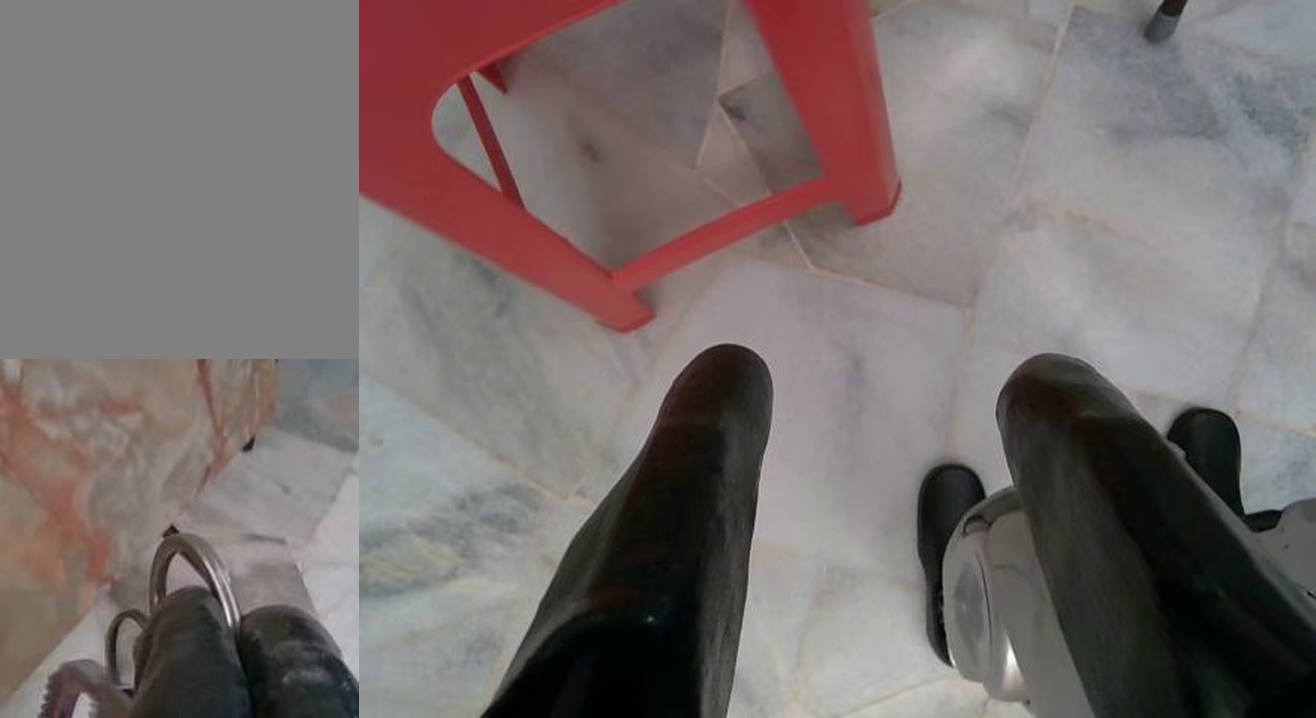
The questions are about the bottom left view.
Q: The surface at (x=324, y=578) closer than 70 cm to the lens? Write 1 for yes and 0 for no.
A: 0
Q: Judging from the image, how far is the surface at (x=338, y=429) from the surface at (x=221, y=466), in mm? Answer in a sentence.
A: The distance separating the surface at (x=338, y=429) and the surface at (x=221, y=466) is roughly 473 mm.
